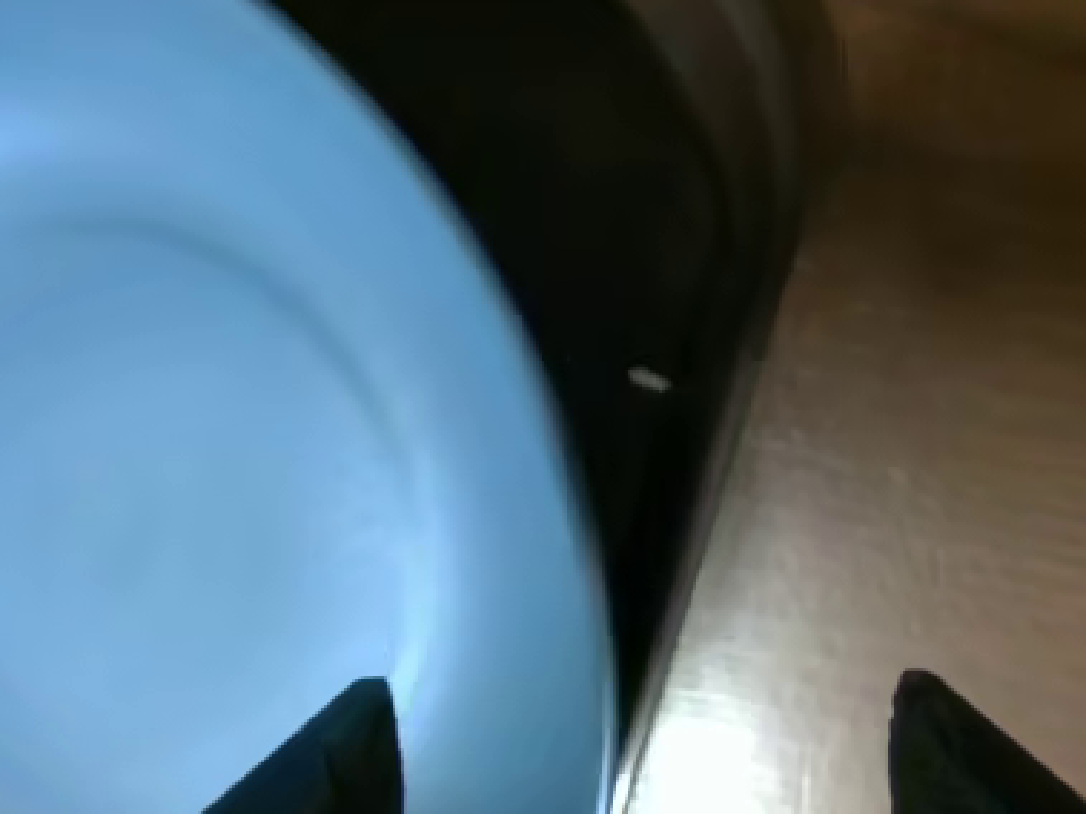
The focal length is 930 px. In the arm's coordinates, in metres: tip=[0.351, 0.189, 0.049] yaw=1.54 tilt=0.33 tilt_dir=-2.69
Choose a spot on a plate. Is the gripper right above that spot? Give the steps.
Plate: pixel (159, 477)
Spot straight below the gripper: (706, 577)
Offset right in the picture ≈ -0.097 m
Offset up in the picture ≈ 0.013 m
Picture right, in the arm's axes = (cos(yaw), sin(yaw)) = (cos(1.54), sin(1.54)) = (0.031, 1.000)
Picture up, in the arm's axes = (-sin(yaw), cos(yaw)) = (-1.000, 0.031)
Move = offset right × picture right + offset up × picture up = -0.097 × (0.031, 1.000) + 0.013 × (-1.000, 0.031) = (-0.016, -0.097) m
New position = tip + move = (0.351, 0.189) + (-0.016, -0.097) = (0.335, 0.092) m
Length of the move = √((-0.016)² + (-0.097)²) = 0.098 m
Lined up (within 0.02 m)? 0.098 ≥ 0.02, so no
